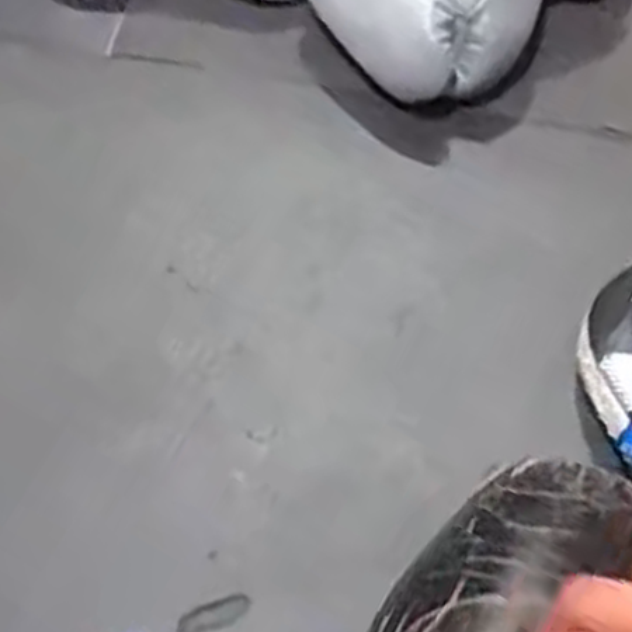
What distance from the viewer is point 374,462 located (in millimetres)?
686

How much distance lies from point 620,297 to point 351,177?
0.764 feet

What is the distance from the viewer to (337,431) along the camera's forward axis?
70.1cm

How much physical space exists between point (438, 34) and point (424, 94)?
4.9 cm

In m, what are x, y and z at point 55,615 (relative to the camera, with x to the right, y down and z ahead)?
(-0.187, 0.214, 0.741)

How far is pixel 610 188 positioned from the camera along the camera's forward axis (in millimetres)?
810

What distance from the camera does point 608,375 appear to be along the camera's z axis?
0.65 m

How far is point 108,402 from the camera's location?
2.461 ft

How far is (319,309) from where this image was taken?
0.75 meters

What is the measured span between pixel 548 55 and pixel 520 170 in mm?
121

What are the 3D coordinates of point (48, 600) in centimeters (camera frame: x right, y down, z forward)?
(-19.1, 20.3, 74.0)

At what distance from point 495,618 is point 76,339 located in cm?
46.1

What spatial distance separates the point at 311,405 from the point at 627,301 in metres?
0.22

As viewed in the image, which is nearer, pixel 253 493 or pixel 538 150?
pixel 253 493

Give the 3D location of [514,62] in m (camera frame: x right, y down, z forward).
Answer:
(0.157, -0.200, 0.811)

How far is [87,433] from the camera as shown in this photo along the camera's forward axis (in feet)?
2.45

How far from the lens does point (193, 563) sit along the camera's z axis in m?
0.65

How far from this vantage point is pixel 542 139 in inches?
32.16

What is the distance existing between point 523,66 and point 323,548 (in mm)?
438
